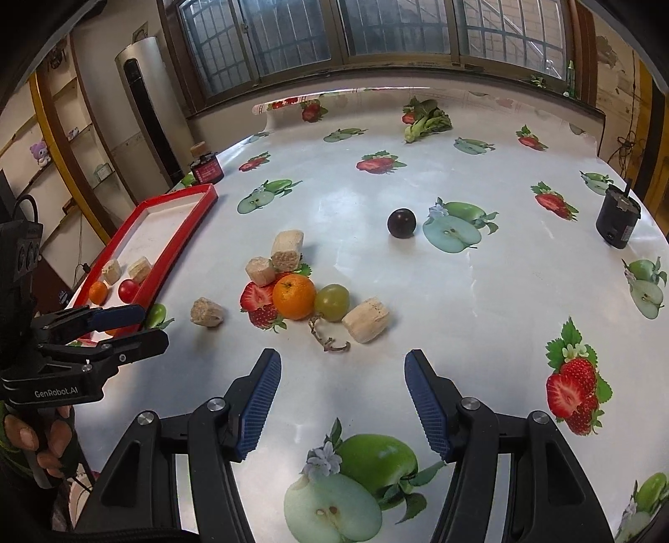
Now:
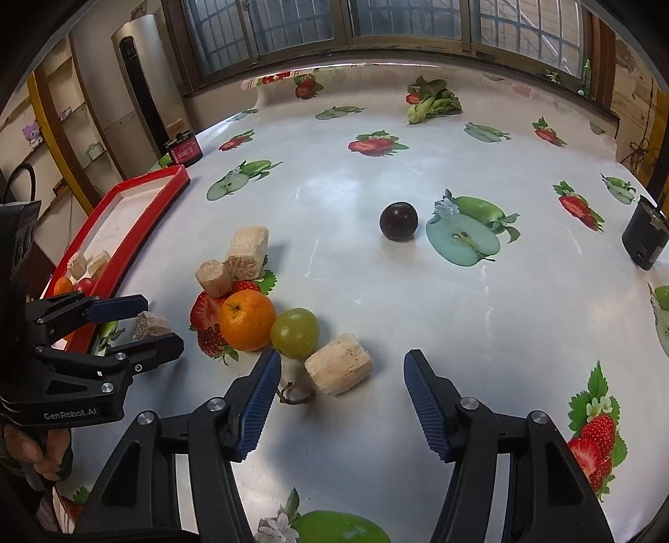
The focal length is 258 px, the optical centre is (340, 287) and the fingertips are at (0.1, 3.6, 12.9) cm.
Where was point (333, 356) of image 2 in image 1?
[363, 310]
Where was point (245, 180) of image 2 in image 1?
[271, 197]
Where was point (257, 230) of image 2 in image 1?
[295, 232]
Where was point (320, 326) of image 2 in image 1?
[350, 297]
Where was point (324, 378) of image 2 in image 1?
[358, 325]
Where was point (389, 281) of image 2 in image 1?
[397, 266]
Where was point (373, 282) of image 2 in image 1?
[385, 268]
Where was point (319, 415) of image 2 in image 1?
[354, 360]
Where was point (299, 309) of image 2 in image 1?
[334, 285]
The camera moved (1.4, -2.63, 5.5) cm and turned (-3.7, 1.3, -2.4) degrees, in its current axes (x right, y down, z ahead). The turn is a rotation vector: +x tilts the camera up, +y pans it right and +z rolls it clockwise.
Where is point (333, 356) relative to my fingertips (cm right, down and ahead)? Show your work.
Same point in image 1: (363, 310)
Lens distortion: small
With the camera's turn undone = (363, 310) rotated by (3.7, -1.3, 2.4) degrees = (356, 294)
Shift in y = 294 − 356 = -62 px
Pixels from centre = 294 − 287 = 7 px
Depth = (focal length × move down − pixels from centre × move ahead) ÷ shift = (258 × (-2.63) − 7 × 5.5) ÷ (-62) = (-678.54 − 38.5) ÷ (-62) = -717.04 ÷ (-62) = 11.6 cm
Right of the camera = (x − centre x) × depth ÷ focal length = (333 − 340) × 11.6 ÷ 258 = -0.3 cm
Down from the camera = (y − centre y) × depth ÷ focal length = (356 − 287) × 11.6 ÷ 258 = 3.1 cm
From the fingertips = (right, down, depth) − fingertips = (-0.3, 3.1, 11.6) − (0.1, 3.6, 12.9) = (-0.4, -0.5, -1.3) cm
Between the fingers? yes
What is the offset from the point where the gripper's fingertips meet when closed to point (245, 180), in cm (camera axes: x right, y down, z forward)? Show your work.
Same point in image 1: (271, 197)
Lens distortion: too large to triangulate
Depth ≈ 27.4 cm
Right of the camera ≈ -11.4 cm
Down from the camera ≈ -12.8 cm
From the fingertips = (right, down, depth) − fingertips = (-11.4, -12.8, 27.4) − (0.1, 3.6, 12.9) = (-11.5, -16.4, 14.5) cm
Between the fingers? no
